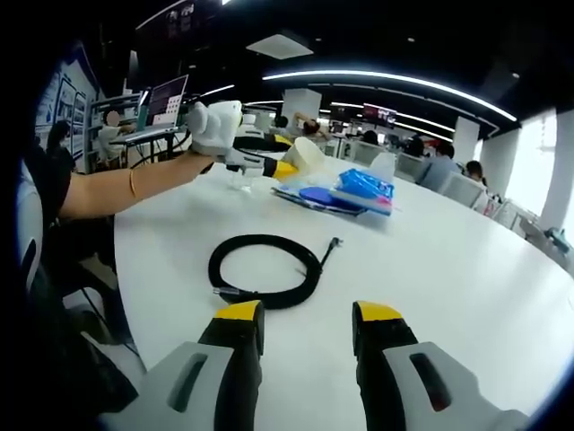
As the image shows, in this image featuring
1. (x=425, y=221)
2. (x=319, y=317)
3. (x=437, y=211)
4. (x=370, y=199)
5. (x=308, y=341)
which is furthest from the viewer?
(x=437, y=211)

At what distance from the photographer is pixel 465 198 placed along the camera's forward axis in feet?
3.466

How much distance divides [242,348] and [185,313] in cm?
12.0

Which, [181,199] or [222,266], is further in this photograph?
[181,199]

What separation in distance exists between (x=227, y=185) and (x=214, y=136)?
0.837 feet

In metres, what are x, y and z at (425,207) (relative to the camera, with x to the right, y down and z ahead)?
(0.418, -0.038, 0.555)

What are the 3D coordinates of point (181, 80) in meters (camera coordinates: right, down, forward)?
(-0.539, -0.614, 0.538)

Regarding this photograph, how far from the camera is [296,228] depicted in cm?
31.5

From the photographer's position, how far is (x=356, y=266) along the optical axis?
0.245 m

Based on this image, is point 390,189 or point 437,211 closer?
point 390,189

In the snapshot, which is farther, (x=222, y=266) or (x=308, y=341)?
(x=222, y=266)

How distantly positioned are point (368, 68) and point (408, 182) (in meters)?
3.797

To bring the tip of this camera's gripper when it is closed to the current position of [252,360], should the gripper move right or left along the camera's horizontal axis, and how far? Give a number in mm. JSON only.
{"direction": "left", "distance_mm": 34}

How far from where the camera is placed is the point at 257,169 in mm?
289

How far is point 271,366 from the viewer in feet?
0.374

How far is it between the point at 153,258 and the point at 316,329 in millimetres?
216

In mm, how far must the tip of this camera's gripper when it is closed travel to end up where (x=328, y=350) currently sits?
58

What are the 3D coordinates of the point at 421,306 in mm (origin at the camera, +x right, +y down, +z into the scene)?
(145, 107, 182)

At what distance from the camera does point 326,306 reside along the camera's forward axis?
0.179m

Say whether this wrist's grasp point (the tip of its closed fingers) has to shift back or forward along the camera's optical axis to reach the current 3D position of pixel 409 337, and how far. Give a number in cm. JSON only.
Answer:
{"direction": "back", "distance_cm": 6.4}

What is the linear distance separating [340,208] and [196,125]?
0.988 feet

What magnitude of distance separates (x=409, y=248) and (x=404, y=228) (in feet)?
0.284

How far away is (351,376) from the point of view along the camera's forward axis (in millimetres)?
111

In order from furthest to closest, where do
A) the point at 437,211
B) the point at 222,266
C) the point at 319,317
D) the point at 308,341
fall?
the point at 437,211
the point at 222,266
the point at 319,317
the point at 308,341

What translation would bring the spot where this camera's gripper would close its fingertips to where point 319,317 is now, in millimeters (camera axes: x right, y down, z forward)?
(4, 40, 39)

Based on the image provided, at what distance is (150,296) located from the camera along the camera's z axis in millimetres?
138

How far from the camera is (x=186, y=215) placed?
29.5 cm
